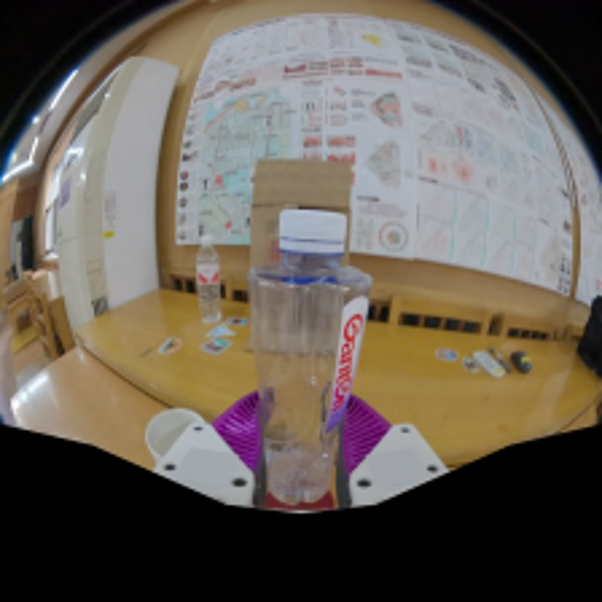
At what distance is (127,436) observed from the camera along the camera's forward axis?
25.7 centimetres

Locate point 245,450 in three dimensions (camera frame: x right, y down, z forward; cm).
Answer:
(-2.3, 6.2, 8.1)

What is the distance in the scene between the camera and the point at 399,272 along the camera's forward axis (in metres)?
0.653

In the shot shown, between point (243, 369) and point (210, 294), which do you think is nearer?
point (243, 369)

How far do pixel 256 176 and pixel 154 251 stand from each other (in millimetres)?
616

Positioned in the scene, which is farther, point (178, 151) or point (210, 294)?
point (178, 151)

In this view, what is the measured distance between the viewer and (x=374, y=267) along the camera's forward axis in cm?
66.8

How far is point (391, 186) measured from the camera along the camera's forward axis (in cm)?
57.0

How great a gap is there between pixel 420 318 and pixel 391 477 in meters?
0.704

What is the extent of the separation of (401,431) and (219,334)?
0.513 metres

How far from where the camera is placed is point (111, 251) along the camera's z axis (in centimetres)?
59.6

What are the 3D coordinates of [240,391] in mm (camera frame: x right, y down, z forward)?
(-102, 153, 366)

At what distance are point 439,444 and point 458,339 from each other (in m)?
0.402

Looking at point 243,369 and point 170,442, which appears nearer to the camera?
point 170,442

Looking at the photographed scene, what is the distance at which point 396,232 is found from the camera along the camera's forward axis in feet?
1.981

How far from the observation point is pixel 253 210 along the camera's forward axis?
1.593 feet

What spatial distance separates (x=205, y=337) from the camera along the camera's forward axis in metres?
0.525

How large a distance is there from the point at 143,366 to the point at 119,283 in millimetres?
474

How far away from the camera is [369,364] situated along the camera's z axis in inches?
18.05

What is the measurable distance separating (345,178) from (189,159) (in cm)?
63.9

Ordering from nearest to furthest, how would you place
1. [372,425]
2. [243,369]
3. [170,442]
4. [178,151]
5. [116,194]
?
[372,425]
[170,442]
[243,369]
[116,194]
[178,151]

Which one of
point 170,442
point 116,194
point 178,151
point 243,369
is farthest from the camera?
point 178,151

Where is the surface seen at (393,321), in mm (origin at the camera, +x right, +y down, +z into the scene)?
(270, 61, 650)
